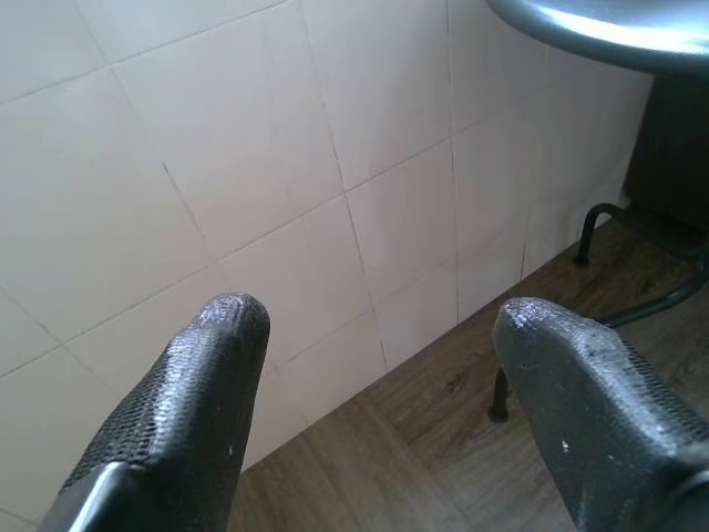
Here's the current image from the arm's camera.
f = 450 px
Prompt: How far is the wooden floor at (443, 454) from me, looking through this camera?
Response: 79.0 centimeters

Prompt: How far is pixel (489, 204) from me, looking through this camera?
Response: 81.5 centimeters

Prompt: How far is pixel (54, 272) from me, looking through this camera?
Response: 45.9 centimeters

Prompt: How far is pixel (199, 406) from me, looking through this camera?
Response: 6.3 centimeters

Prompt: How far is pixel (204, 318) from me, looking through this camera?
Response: 8.4 centimeters

